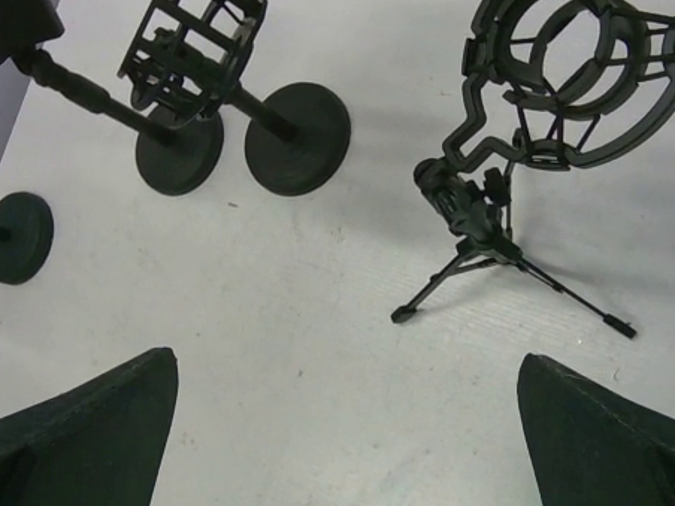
Say the depth of the spot at [72, 461].
[A] 2.8 cm [B] 5.1 cm [C] 1.6 cm [D] 9.3 cm

[D]

Is the spot at [36, 206] more than 130 cm from where the picture was taken?
[A] Yes [B] No

[B]

Which one is farther, camera-wise: the spot at [565, 193] or the spot at [294, 208]?
[A] the spot at [565, 193] [B] the spot at [294, 208]

[B]

how far is the spot at [565, 193] from the spot at [72, 461] in real life
[A] 23.1 cm [B] 42.3 cm

[B]

I'd like the distance from the camera to the spot at [460, 260].
[A] 15.9 cm [B] 25.4 cm [C] 64.7 cm [D] 40.5 cm

[D]

69 cm — is the spot at [399, 361] closer than that to the camera?
[A] No [B] Yes

[B]

What's the length of the vector from the spot at [211, 38] to the spot at [460, 260]?
[A] 21.7 cm [B] 10.8 cm

[A]

